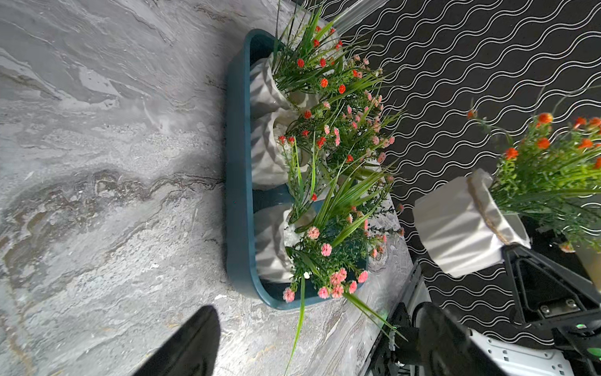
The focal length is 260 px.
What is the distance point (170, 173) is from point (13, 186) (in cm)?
11.5

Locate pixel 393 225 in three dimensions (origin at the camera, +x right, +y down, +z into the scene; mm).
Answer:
(273, 99, 751)

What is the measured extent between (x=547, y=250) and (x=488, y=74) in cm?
49.8

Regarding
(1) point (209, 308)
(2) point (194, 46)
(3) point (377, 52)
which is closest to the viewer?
(1) point (209, 308)

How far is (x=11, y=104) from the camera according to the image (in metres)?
0.225

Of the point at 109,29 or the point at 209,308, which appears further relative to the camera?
the point at 109,29

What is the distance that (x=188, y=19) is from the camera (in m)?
0.371

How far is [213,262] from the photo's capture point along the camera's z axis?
0.322 m

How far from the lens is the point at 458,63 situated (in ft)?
2.071

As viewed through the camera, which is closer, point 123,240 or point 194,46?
point 123,240

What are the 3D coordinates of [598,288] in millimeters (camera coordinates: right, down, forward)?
(296, 94, 242)

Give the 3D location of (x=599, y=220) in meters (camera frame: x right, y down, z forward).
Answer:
(0.299, 0.031, 0.240)

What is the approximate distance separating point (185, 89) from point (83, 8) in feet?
0.372

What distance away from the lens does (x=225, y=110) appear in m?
0.383

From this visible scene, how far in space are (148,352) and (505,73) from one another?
803 millimetres

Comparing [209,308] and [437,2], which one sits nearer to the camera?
[209,308]

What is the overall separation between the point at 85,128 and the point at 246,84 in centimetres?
16.2

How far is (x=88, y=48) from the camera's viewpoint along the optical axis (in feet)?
0.897

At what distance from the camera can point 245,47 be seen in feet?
1.114

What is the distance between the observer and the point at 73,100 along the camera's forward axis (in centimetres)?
25.5

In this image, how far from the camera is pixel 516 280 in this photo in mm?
255

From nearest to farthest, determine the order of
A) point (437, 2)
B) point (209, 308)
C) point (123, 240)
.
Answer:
point (209, 308), point (123, 240), point (437, 2)

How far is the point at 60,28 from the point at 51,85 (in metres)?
0.058
